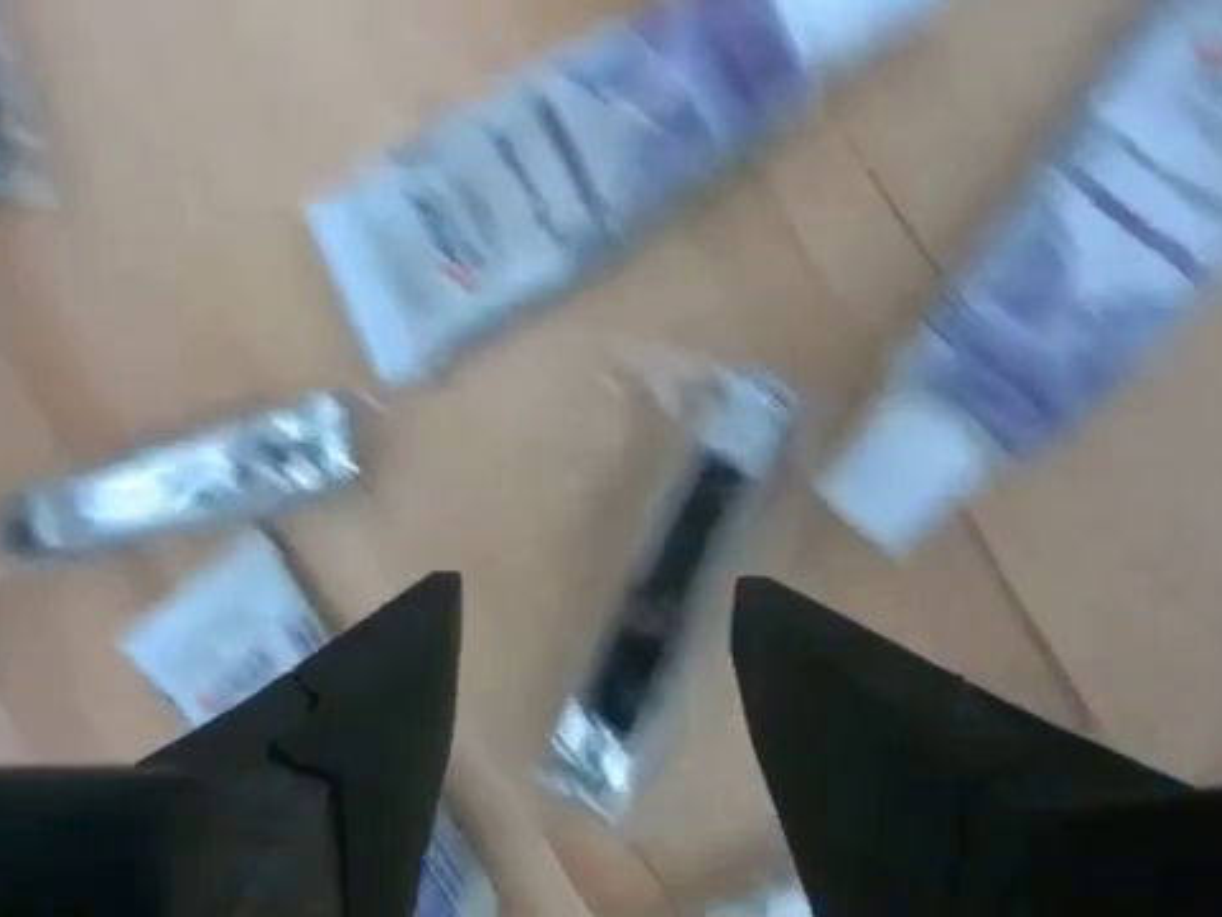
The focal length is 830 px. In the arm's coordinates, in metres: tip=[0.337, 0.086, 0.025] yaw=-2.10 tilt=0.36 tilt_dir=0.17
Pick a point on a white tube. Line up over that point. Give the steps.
White tube: at (1207, 143)
Spot straight below the gripper: (644, 553)
Offset right in the image: about 0.078 m
Offset up in the image: about 0.062 m
Image right, in the arm's axes = (cos(yaw), sin(yaw)) = (cos(-2.10), sin(-2.10)) = (-0.505, -0.863)
Image up, in the arm's axes = (-sin(yaw), cos(yaw)) = (0.863, -0.505)
Move = offset right * image right + offset up * image up = 0.078 * (-0.505, -0.863) + 0.062 * (0.863, -0.505) = (0.014, -0.099) m
Target = tip + move = (0.337, 0.086) + (0.014, -0.099) = (0.351, -0.013) m
Distance to move = sqrt(0.014^2 + (-0.099)^2) = 0.100 m
Already lined up (within 0.02 m)? 0.100 >= 0.02, so no
